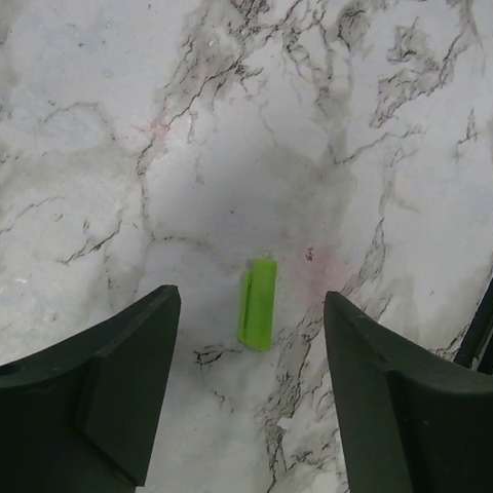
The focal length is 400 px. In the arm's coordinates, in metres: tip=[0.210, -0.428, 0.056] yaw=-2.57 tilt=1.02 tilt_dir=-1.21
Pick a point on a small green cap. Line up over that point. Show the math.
Small green cap: at (259, 303)
Where the gripper would land: (222, 301)
Offset right in the image ≈ 0.016 m
Offset up in the image ≈ -0.002 m
Image right, in the arm's axes = (cos(yaw), sin(yaw)) = (cos(-2.57), sin(-2.57)) = (-0.841, -0.541)
Image up, in the arm's axes = (-sin(yaw), cos(yaw)) = (0.541, -0.841)
Move = offset right · image right + offset up · image up = 0.016 · (-0.841, -0.541) + (-0.002) · (0.541, -0.841) = (-0.015, -0.007) m
Target = tip + move = (0.210, -0.428) + (-0.015, -0.007) = (0.195, -0.435) m
Length of the move = √((-0.015)² + (-0.007)²) = 0.017 m
Lined up to begin with (within 0.02 m)? 0.017 < 0.02, so yes
